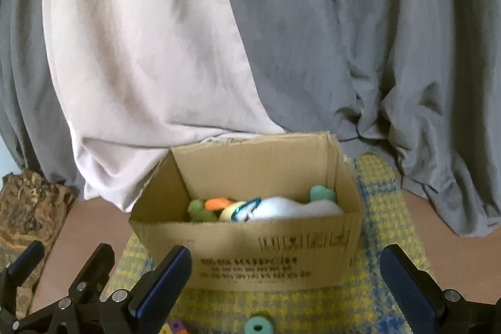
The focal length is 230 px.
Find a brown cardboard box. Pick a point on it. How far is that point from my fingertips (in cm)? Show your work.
Where the fingertips would meet: pixel (287, 244), depth ≈ 12.9 cm
Brown cardboard box: pixel (274, 260), depth ≈ 22.6 cm
Forward = object depth - fingertip depth = 22.6 - 12.9 = 9.7 cm
Right of the fingertips ≈ -1.2 cm
Down from the fingertips ≈ 4.5 cm
Straight-line distance = √(forward² + right² + down²) = √(9.7² + (-1.2)² + 4.5²) = 10.8 cm
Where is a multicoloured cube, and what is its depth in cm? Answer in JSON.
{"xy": [177, 332], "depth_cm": 22.0}
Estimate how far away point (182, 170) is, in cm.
32.9
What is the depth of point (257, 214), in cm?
21.8
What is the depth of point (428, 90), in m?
0.314
